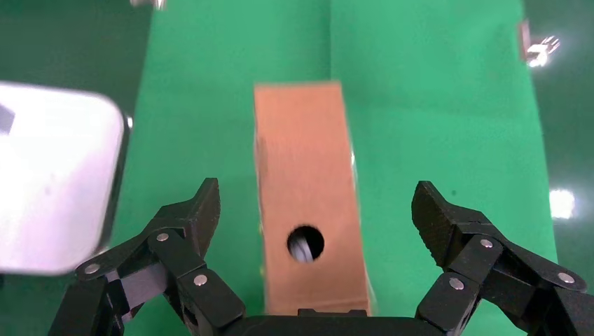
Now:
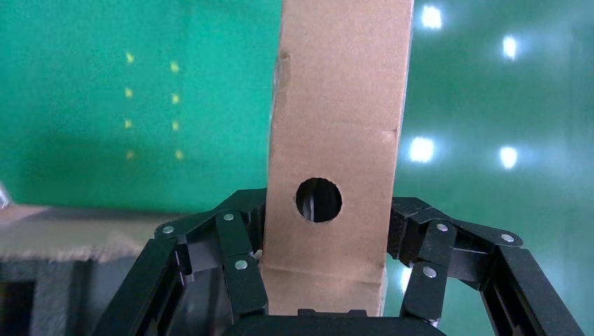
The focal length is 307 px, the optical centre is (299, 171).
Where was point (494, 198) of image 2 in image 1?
out of view
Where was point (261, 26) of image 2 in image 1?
[419, 113]
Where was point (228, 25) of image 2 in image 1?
[376, 120]
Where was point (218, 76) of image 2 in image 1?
[372, 189]
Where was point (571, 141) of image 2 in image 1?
out of view
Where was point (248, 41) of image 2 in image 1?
[405, 136]
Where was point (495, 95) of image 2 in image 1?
out of view
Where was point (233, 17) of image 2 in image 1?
[382, 109]
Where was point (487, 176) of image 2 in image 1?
out of view
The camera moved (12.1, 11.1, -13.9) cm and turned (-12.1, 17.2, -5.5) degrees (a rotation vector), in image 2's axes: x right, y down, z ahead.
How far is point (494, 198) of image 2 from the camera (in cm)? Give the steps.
Match in image 1: out of view, so can't triangulate
Depth by eye ~ 69.1 cm
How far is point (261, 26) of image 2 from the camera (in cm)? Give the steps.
Match in image 1: (419, 113)
Lens distortion: small
With the camera's turn undone = (419, 113) rotated by (12.1, -17.2, 5.5) degrees = (333, 56)
Shift in x = 333 - 261 = 72 px
Pixels from centre = 333 - 299 = 34 px
Depth = (focal length * move right - pixels from centre * move ahead) / shift = (307 * 12.1 - 34 * (-13.9)) / 72 = (3714.7 - (-472.6)) / 72 = 4187.3 / 72 = 58.2 cm
